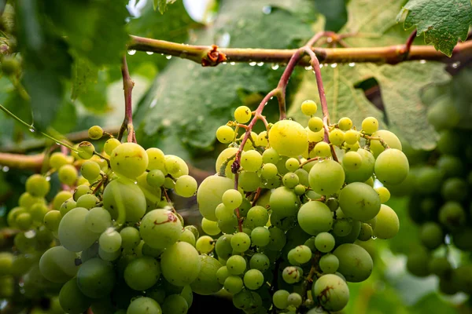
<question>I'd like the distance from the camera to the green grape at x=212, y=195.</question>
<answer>Around 33.7 cm.</answer>
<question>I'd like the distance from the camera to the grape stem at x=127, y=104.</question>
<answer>Around 35.0 cm.</answer>
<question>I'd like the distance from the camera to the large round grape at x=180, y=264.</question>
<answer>Around 31.2 cm.</answer>
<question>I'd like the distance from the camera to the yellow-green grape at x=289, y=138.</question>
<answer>Around 32.7 cm.</answer>
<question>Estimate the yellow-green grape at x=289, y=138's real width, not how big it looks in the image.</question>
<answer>Around 1.4 cm.</answer>
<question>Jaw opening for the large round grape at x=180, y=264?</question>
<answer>Around 1.5 cm.</answer>
